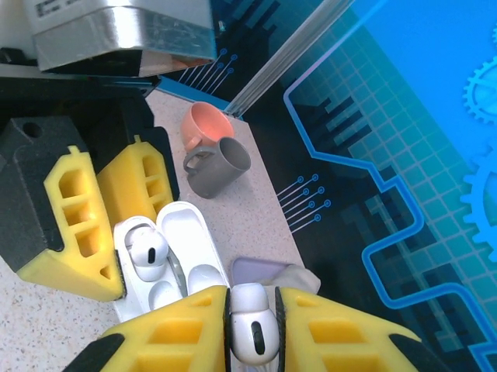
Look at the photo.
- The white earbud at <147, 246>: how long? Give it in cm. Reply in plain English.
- Tip to tip, the white earbud at <147, 246> measures about 2.4 cm.
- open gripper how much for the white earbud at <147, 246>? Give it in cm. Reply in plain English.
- The white earbud at <147, 246> is approximately 1.6 cm in width.
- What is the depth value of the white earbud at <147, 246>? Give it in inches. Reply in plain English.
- The estimated depth of the white earbud at <147, 246> from the camera is 4.8 in.
